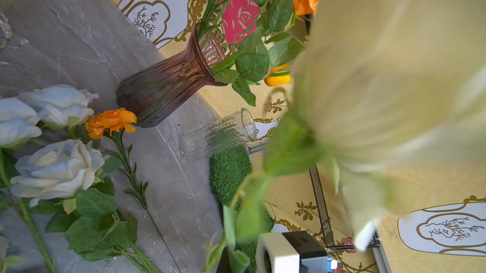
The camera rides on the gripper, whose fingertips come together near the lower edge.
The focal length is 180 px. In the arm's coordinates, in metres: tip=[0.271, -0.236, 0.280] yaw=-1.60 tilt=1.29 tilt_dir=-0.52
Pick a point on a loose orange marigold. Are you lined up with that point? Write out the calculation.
Loose orange marigold: pixel (111, 122)
Where the gripper would land if lowered straight down: (37, 265)
Error right in the image ≈ -0.002 m
Error up in the image ≈ 0.187 m
Image right, in the arm's axes = (cos(yaw), sin(yaw)) = (cos(-1.60), sin(-1.60)) = (-0.029, -1.000)
Image up, in the arm's axes = (-sin(yaw), cos(yaw)) = (1.000, -0.029)
Move = error right * image right + error up * image up = -0.002 * (-0.029, -1.000) + 0.187 * (1.000, -0.029) = (0.187, -0.003) m
Target = tip + move = (0.271, -0.236) + (0.187, -0.003) = (0.458, -0.239) m
Length of the move = sqrt(0.187^2 + (-0.003)^2) = 0.187 m
Lined up (within 0.02 m)? 0.187 >= 0.02, so no
